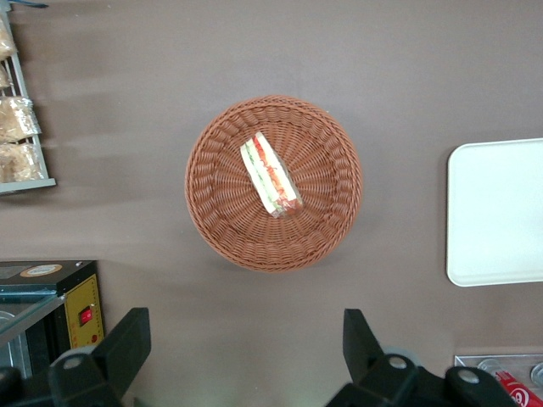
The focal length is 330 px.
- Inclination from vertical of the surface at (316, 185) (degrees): 89
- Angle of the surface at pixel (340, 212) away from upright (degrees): 35
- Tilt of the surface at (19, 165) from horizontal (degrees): 11
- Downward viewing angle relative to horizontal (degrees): 81
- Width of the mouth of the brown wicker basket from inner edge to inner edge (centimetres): 27.5
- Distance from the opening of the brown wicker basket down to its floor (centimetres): 4.6
